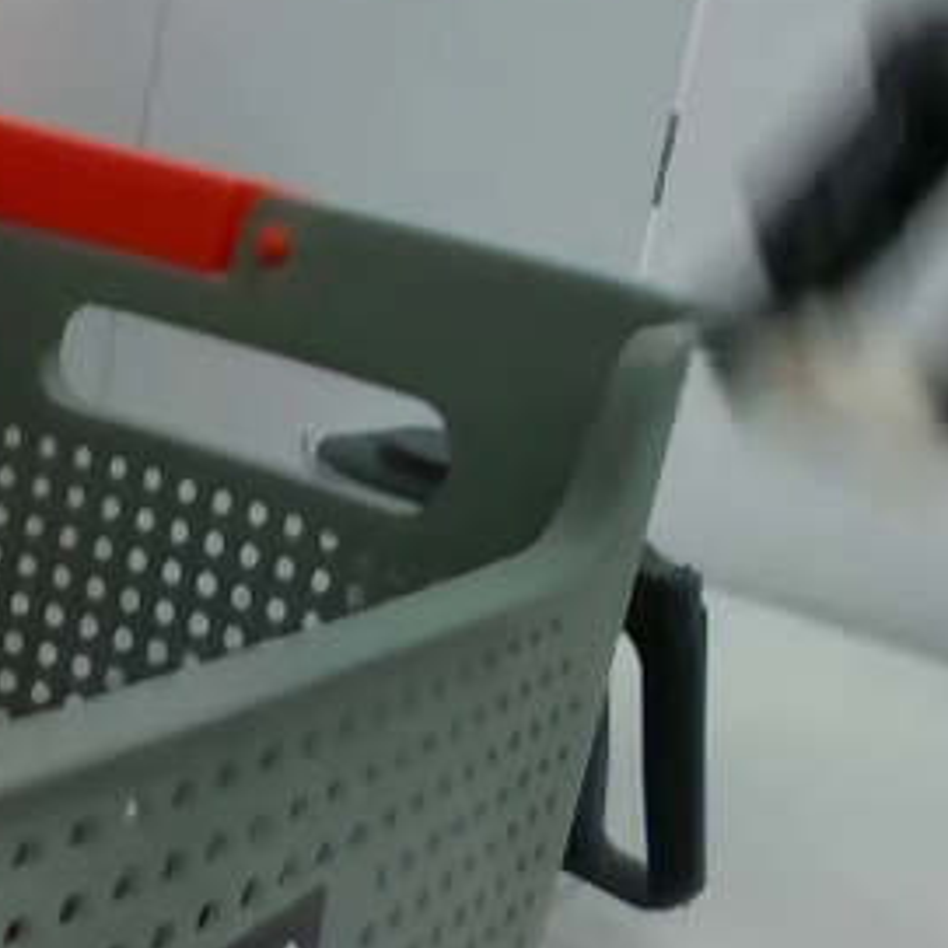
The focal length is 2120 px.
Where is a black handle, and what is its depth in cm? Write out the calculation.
Position in the image: (662, 879)
Opposite edges: (625, 901), (702, 603)
Size in pixels = sqrt((702 - 625)^2 + (901 - 603)^2) = 308 px
True size ≈ 8.4 cm
Depth = focal length * true size / size in pixels = 2120 * 8.4 / 308 = 57.8 cm
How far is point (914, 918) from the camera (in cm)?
65.1
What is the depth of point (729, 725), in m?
0.798
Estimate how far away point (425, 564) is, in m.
0.479
